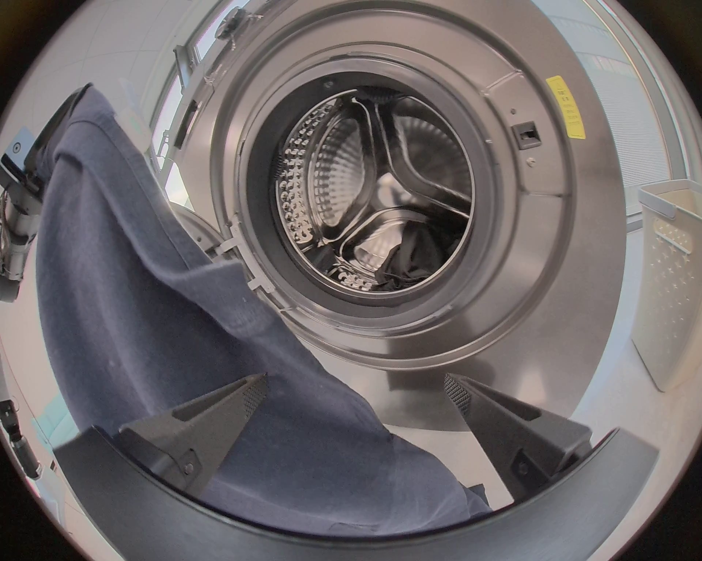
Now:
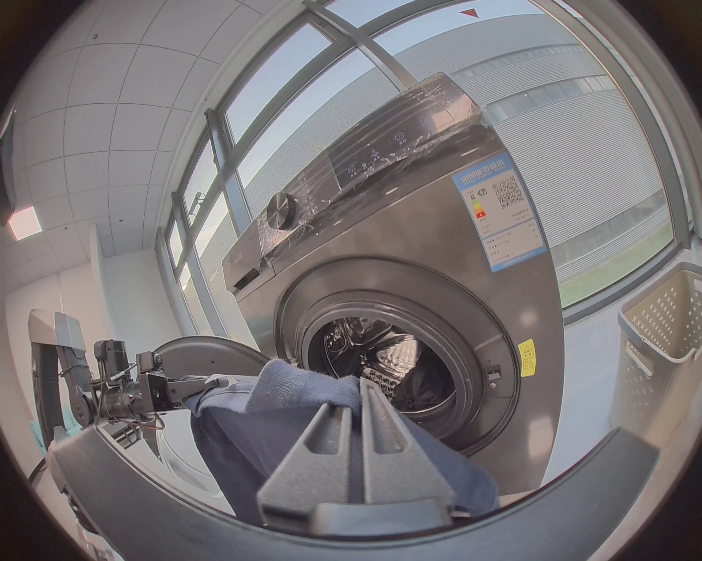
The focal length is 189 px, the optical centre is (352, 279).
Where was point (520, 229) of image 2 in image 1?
out of view
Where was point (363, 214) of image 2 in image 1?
out of view
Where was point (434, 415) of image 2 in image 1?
[434, 282]
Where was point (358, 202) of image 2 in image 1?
out of view
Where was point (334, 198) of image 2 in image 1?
out of view
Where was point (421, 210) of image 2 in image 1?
out of view
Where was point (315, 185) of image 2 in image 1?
out of view
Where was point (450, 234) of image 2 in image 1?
out of view
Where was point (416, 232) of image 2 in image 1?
out of view
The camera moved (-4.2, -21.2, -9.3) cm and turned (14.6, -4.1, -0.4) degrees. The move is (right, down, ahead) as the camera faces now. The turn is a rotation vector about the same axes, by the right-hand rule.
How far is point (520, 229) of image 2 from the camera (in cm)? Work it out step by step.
Match in image 1: out of view, so can't triangulate
Depth by eye ≈ 15.0 cm
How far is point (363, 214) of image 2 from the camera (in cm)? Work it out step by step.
Match in image 1: out of view, so can't triangulate
Depth by eye ≈ 22.7 cm
